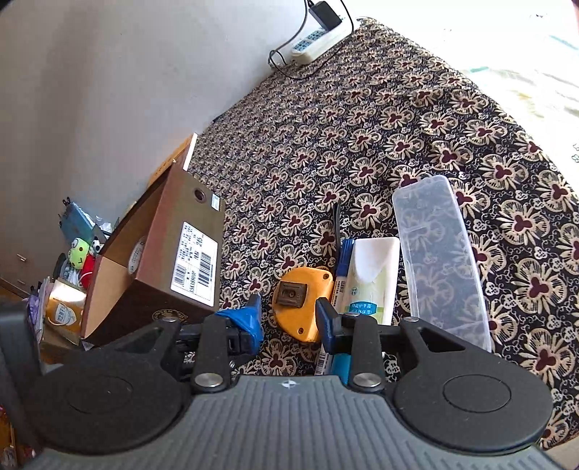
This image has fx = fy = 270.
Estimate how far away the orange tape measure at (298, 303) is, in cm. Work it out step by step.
True size ≈ 6.2 cm
Edge pixels: (290, 335), (309, 267)
Size in pixels = √((309 - 290)² + (335 - 267)²) = 71 px
Distance from the camera = focal length · true size / size in pixels = 270 · 6.2 / 71 = 23.6 cm
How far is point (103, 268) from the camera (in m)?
0.483
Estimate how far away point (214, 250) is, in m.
0.356
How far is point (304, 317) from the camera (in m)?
0.216
